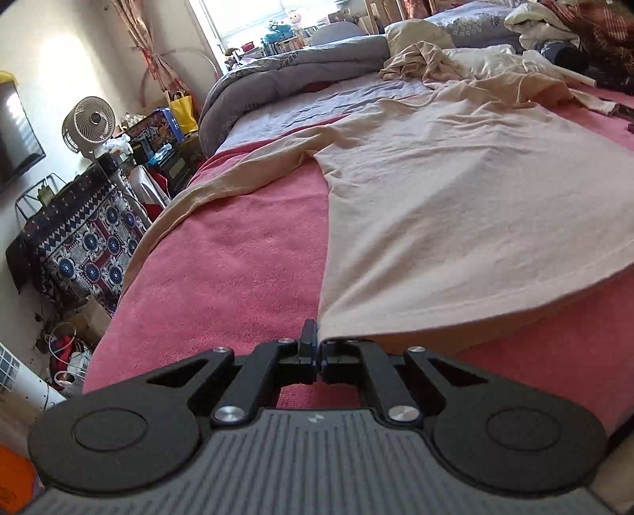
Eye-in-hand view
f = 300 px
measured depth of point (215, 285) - 0.227 meters
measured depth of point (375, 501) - 0.035 meters
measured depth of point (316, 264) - 0.216 meters
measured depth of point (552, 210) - 0.169 meters
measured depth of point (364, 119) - 0.379 meters
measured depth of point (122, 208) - 1.212 meters
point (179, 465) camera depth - 0.040 meters
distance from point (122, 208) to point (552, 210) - 1.558 meters
